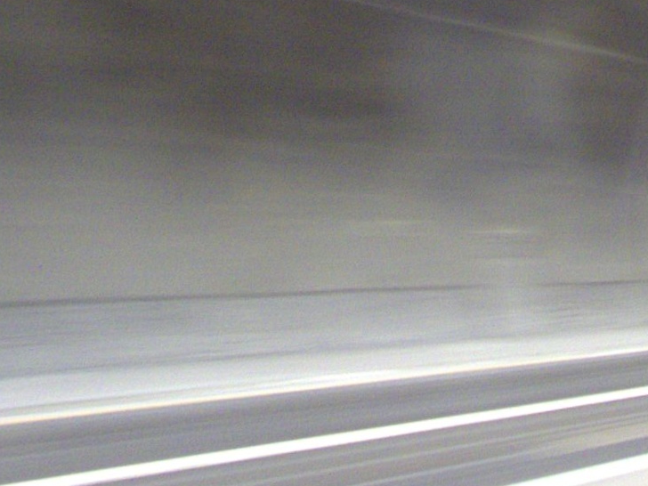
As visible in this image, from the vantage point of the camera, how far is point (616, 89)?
42.4 feet

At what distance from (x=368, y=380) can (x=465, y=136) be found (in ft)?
13.3

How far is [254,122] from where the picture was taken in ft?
34.6

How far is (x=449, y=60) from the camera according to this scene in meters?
11.4

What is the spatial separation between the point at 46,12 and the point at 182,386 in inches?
146

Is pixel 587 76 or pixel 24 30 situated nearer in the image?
pixel 24 30

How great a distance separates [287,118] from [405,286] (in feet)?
8.47

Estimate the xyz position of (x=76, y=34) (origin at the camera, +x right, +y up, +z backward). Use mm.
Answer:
(-2357, 1987, -9442)

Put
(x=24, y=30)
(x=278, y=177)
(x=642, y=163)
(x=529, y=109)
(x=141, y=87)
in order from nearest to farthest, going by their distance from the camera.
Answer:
(x=24, y=30), (x=141, y=87), (x=278, y=177), (x=529, y=109), (x=642, y=163)

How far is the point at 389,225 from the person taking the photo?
11.5 metres

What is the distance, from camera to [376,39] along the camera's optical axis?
10.8m

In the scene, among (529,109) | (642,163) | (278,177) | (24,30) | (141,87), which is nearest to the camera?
(24,30)

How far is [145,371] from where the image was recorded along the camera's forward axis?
9.57 meters

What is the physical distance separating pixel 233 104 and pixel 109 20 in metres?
1.55

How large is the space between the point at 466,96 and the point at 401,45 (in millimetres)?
1281

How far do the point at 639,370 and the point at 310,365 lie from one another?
365 centimetres

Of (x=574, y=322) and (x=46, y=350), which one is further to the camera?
(x=574, y=322)

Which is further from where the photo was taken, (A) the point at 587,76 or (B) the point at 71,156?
(A) the point at 587,76

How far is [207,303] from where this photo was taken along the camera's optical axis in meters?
10.3

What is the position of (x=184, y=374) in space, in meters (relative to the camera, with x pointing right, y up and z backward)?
(-1.34, -1.26, -9.40)

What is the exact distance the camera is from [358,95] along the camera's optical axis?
36.3ft

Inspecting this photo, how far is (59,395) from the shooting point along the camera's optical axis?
841cm

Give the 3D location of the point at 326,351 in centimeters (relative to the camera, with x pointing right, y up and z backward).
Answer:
(6, -125, -1085)
